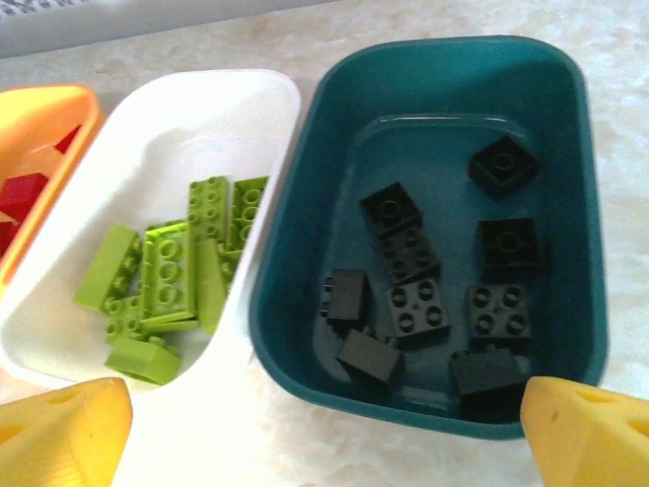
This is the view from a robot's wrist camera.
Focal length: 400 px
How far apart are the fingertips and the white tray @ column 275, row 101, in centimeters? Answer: About 26.7 cm
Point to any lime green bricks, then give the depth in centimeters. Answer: column 172, row 269, 26.0 cm
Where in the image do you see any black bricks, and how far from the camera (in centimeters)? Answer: column 416, row 305, 23.3 cm
